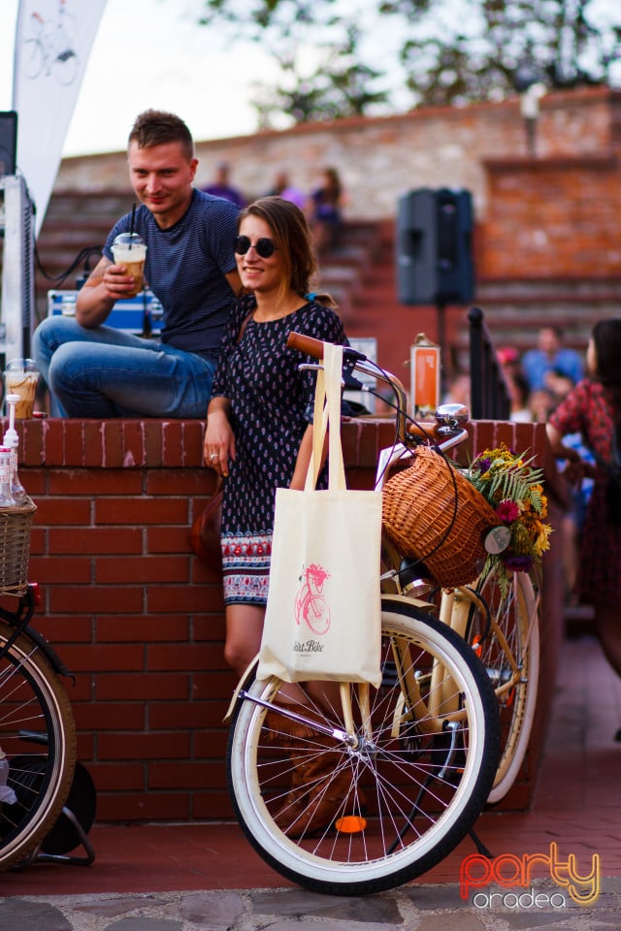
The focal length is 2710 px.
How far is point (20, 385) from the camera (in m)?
9.234
